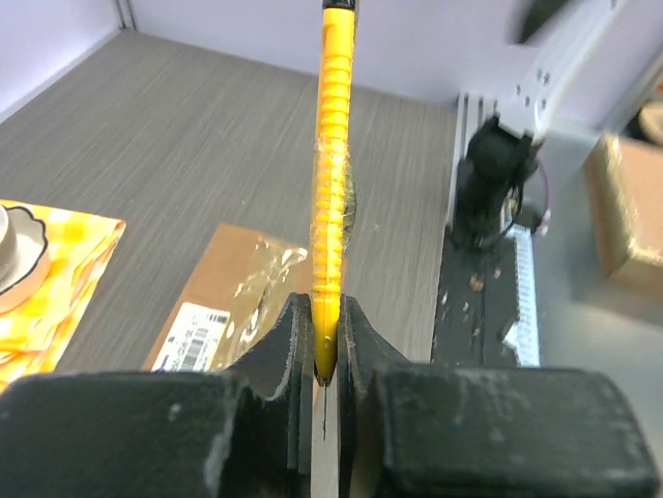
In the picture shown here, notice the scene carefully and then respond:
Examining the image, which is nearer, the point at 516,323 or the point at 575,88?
the point at 516,323

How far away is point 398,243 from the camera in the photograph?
568 millimetres

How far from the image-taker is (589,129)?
0.784 m

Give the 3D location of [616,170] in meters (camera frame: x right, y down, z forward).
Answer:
(0.430, -0.122, 0.609)

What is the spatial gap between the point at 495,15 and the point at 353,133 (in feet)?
1.054

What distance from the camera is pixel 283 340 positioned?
9.6 cm

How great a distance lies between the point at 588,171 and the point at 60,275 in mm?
793

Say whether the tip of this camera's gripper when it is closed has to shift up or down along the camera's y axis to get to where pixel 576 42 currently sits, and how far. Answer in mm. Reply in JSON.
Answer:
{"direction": "up", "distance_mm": 241}

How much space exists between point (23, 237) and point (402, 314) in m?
0.444

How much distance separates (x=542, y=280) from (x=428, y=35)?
1.616 ft

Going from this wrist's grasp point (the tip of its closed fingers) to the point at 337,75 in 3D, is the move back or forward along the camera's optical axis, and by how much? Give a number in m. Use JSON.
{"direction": "back", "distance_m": 0.033}

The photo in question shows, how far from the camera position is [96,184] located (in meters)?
0.571

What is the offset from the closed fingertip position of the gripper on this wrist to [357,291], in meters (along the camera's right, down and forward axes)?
(0.035, 0.032, 0.365)

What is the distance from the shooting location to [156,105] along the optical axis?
2.275 feet

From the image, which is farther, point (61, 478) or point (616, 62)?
point (616, 62)

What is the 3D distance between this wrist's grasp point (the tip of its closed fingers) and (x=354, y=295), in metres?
0.363

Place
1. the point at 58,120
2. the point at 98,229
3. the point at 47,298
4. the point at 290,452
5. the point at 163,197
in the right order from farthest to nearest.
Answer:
the point at 58,120 > the point at 163,197 > the point at 98,229 > the point at 47,298 > the point at 290,452

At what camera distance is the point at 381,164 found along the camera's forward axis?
666 millimetres

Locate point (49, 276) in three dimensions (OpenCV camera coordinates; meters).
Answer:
(-0.324, 0.029, 0.460)

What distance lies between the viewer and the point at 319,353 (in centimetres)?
11.6

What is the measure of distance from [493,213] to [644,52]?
408 millimetres

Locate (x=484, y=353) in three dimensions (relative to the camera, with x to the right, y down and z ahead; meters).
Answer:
(0.179, 0.120, 0.477)

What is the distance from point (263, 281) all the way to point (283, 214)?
0.197 m

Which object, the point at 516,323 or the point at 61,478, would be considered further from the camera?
the point at 516,323

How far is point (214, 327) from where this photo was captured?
36.3 centimetres

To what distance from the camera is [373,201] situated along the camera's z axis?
61.3 centimetres

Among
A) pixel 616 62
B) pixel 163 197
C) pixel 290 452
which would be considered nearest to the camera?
pixel 290 452
